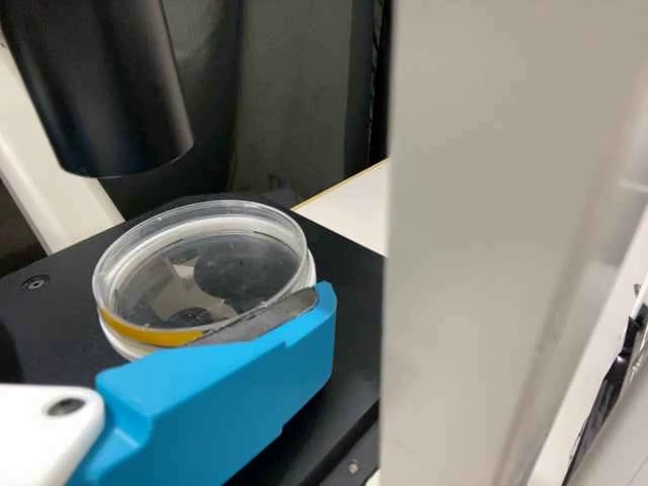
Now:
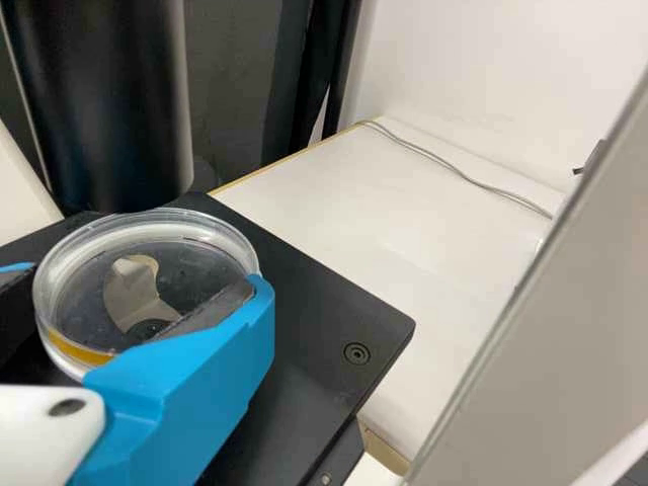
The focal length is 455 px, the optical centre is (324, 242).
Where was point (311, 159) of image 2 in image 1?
[389, 168]
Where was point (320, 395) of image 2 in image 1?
[348, 378]
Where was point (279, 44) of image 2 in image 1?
[349, 64]
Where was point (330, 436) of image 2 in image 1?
[355, 420]
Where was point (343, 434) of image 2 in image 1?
[376, 421]
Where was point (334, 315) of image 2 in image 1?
[371, 298]
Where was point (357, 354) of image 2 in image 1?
hidden
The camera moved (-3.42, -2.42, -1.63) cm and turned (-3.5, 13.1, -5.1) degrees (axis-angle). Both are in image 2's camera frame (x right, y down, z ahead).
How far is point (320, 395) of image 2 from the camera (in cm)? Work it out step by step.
Same point in image 1: (348, 378)
Lens distortion: small
Without the rotation = (348, 378) rotated by (3.5, -13.1, 5.1) degrees = (233, 347)
Shift in x = 233 - 320 = -87 px
Pixels from centre = 233 - 324 = -91 px
Depth = (focal length * move right - pixels from centre * move ahead) / shift = (455 * (-3.42) - (-91) * (-1.63)) / (-87) = (-1556.1 - 148.33) / (-87) = -1704.43 / (-87) = 19.6 cm
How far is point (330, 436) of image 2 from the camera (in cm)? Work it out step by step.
Same point in image 1: (355, 420)
Lens distortion: small
Without the rotation = (355, 420) rotated by (3.5, -13.1, 5.1) degrees = (236, 388)
Shift in x = 236 - 330 = -94 px
Pixels from centre = 236 - 324 = -88 px
Depth = (focal length * move right - pixels from centre * move ahead) / shift = (455 * (-3.42) - (-88) * (-1.63)) / (-94) = (-1556.1 - 143.44) / (-94) = -1699.54 / (-94) = 18.1 cm
